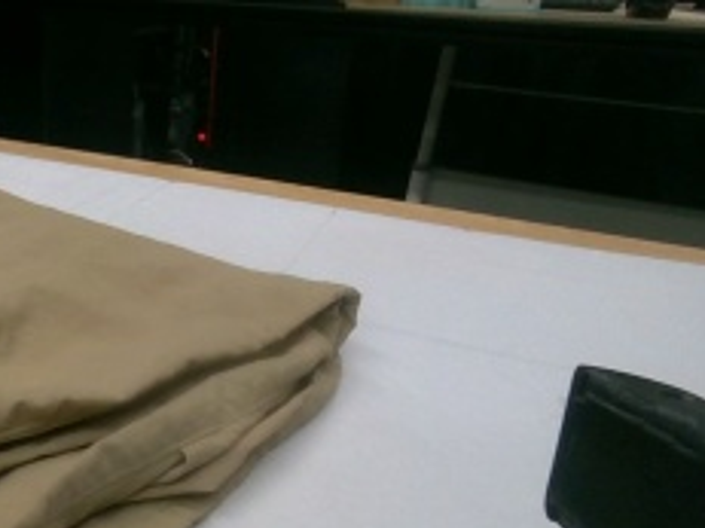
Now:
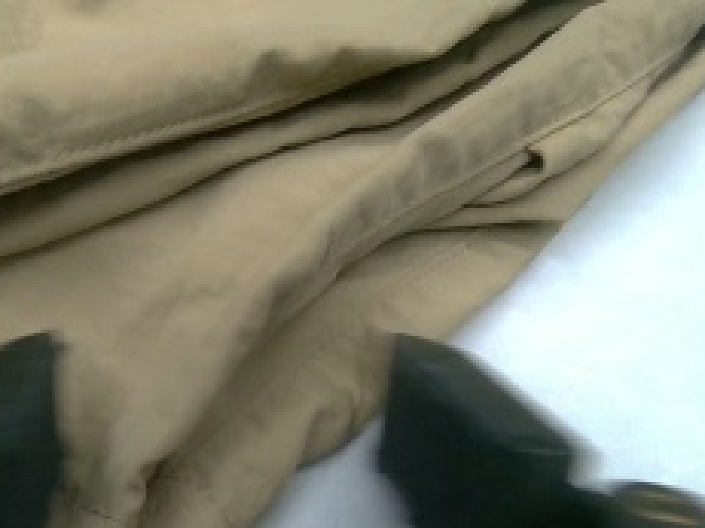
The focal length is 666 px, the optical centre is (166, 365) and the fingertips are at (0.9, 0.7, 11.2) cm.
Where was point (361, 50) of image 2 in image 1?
[76, 399]
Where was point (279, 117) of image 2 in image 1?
[38, 438]
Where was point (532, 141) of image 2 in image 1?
[180, 446]
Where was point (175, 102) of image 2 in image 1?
out of view
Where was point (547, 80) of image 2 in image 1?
[182, 413]
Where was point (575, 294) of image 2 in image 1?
out of view
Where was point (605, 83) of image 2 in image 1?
[226, 414]
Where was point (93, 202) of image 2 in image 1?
out of view
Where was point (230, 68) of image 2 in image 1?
out of view
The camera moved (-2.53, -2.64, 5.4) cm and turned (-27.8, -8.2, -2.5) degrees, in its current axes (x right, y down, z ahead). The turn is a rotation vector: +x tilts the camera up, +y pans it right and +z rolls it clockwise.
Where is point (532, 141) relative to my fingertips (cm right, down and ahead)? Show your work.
Match in image 1: (180, 446)
Lens distortion: small
Without the rotation = (180, 446) rotated by (27.8, 8.2, 2.5) degrees = (286, 112)
Parallax in x = 286 - 532 = -246 px
Pixels from centre = 286 - 166 = 120 px
Depth = (focal length × move right - pixels from centre × move ahead) / parallax = (666 × (-2.53) - 120 × 5.4) / (-246) = (-1684.98 - 648) / (-246) = -2332.98 / (-246) = 9.5 cm
Right of the camera = (x - centre x) × depth / focal length = (532 - 166) × 9.5 / 666 = 5.2 cm
Down from the camera = (y - centre y) × depth / focal length = (141 - 365) × 9.5 / 666 = -3.2 cm
From the fingertips = (right, down, depth) - fingertips = (5.2, -3.2, 9.5) - (0.9, 0.7, 11.2) = (4.3, -3.9, -1.7) cm
Is that point where the fingertips would close? no
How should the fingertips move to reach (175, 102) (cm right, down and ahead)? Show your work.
Match in image 1: out of view, so can't triangulate
Depth ≈ 10.4 cm
Right of the camera = (x - centre x) × depth / focal length = (175 - 166) × 10.4 / 666 = 0.1 cm
Down from the camera = (y - centre y) × depth / focal length = (102 - 365) × 10.4 / 666 = -4.1 cm
From the fingertips = (right, down, depth) - fingertips = (0.1, -4.1, 10.4) - (0.9, 0.7, 11.2) = (-0.8, -4.8, -0.8) cm
Is that point where the fingertips would close? no
